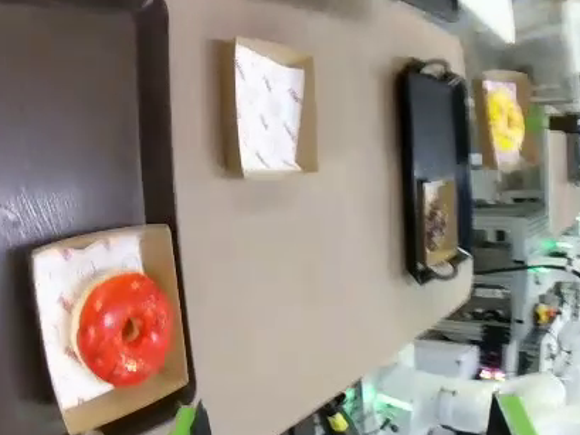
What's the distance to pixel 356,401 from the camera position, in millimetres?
996 mm.
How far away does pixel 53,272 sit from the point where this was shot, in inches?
13.8 in.
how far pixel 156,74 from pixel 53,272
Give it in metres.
0.193 m.
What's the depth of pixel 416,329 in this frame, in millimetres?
881 mm.
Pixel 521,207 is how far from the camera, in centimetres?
242.5 cm.
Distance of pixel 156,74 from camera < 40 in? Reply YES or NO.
YES.
